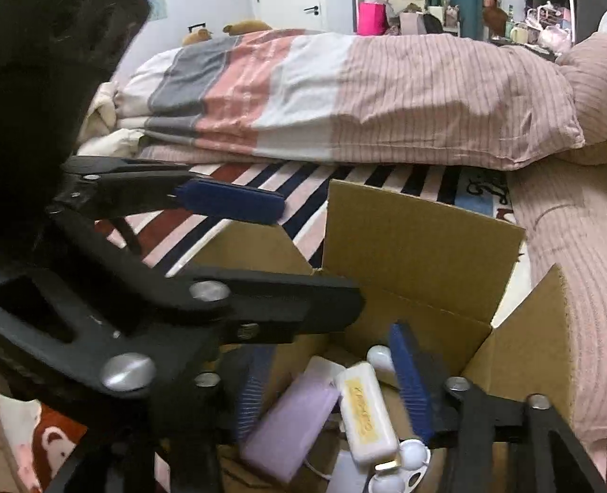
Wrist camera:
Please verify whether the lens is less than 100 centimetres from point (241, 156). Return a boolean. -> True
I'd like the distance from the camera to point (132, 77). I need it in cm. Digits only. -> 65.9
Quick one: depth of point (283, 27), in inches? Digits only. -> 102.4
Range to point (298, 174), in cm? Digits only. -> 54.8
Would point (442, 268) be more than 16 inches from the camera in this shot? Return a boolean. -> False
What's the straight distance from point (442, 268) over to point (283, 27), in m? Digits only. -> 3.492
